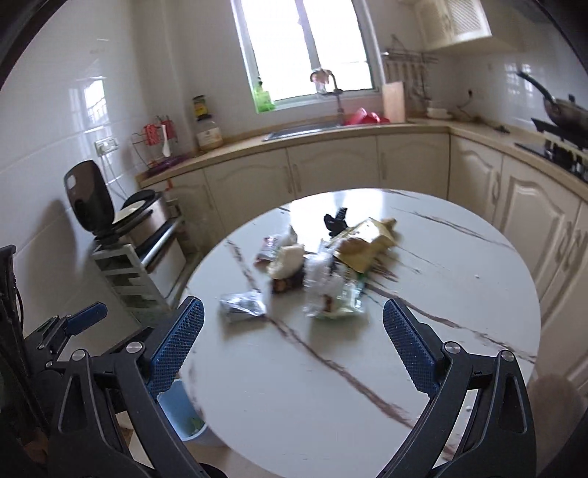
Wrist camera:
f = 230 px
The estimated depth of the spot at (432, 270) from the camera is 0.27 m.
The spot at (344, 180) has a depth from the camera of 1.02 m.
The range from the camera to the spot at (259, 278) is 0.33 m.
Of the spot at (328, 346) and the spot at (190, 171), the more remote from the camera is the spot at (190, 171).
